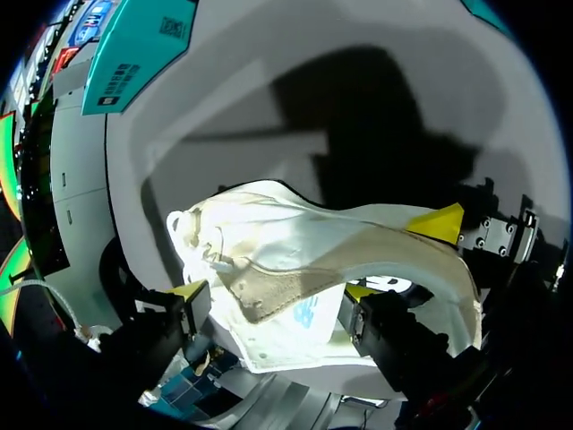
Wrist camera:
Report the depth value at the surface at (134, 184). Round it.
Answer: I'd say 36 centimeters.
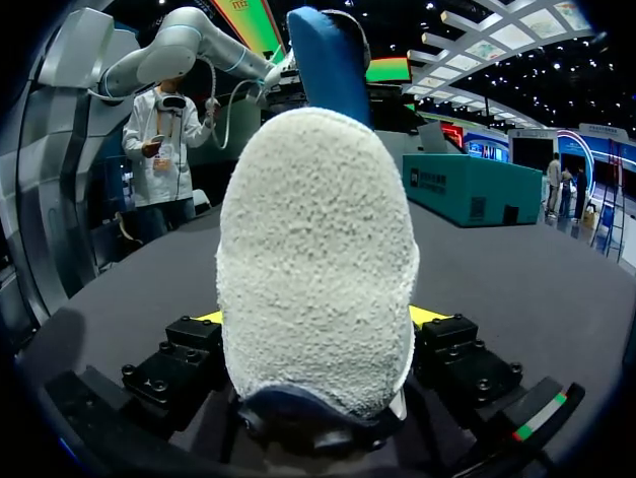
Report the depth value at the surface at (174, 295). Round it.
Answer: I'd say 18 centimeters.
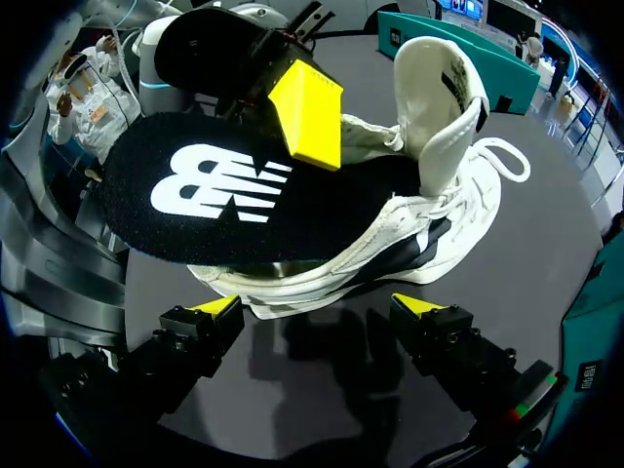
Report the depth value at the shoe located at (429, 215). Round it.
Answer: I'd say 10 centimeters.
